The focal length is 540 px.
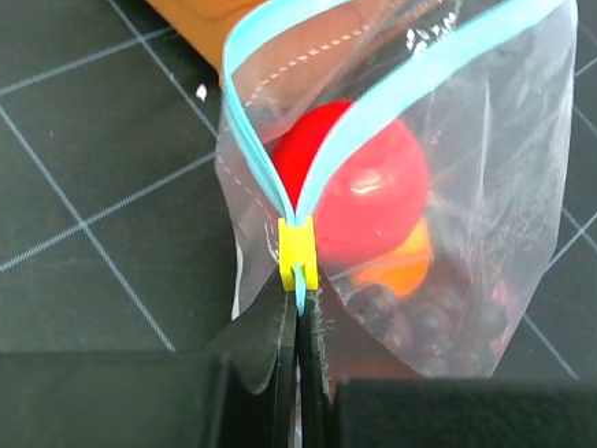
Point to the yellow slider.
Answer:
(297, 252)

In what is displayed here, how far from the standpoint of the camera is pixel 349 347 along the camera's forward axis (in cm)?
9.0

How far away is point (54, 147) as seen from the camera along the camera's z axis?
1.106 feet

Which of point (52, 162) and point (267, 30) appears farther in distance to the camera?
point (52, 162)

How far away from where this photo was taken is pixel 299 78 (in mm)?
230

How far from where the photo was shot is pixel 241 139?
150 millimetres

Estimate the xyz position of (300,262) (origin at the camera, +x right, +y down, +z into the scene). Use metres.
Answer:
(0.001, 0.009, 0.123)

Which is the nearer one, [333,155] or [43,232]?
[333,155]

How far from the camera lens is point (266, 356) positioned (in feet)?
0.277

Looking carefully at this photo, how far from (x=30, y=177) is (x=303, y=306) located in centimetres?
27.2

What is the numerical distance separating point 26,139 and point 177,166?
93 mm

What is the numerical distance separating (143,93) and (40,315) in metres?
0.163

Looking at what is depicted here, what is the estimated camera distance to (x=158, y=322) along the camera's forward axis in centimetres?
31.5

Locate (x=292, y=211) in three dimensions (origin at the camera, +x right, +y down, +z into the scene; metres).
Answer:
(-0.001, -0.003, 0.129)

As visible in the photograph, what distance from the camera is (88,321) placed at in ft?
0.996

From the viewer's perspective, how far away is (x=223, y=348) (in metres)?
0.088

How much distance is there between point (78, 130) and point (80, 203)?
0.169 feet
